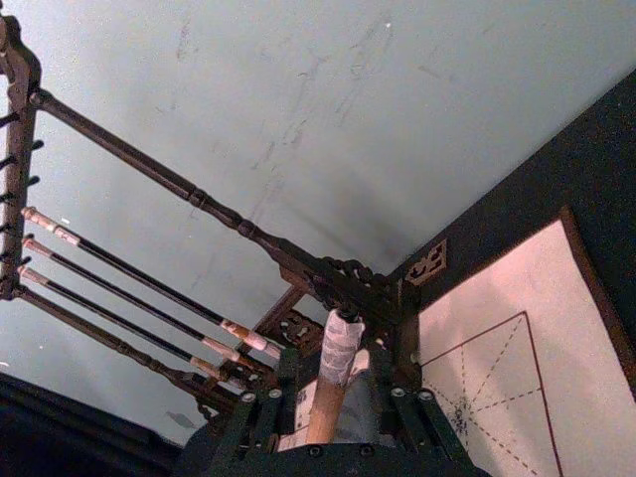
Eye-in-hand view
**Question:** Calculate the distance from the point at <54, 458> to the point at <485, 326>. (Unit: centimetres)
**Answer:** It's about 100 centimetres.

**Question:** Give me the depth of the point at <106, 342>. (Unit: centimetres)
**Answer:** 42 centimetres.

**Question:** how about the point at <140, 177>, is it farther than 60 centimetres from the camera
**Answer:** no

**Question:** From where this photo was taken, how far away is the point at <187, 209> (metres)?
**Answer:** 0.45 metres, roughly.

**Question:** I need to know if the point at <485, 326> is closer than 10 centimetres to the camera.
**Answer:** no

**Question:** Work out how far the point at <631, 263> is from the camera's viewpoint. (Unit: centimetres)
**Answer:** 19 centimetres from the camera.

